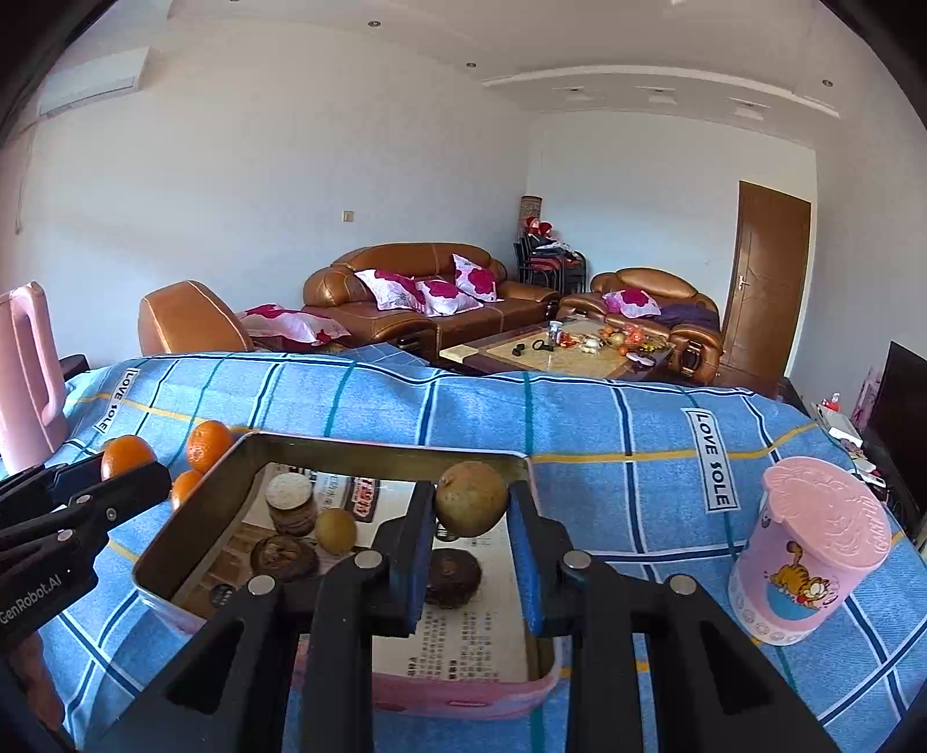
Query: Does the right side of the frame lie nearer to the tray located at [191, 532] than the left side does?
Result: no
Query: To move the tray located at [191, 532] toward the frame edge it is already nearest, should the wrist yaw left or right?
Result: right
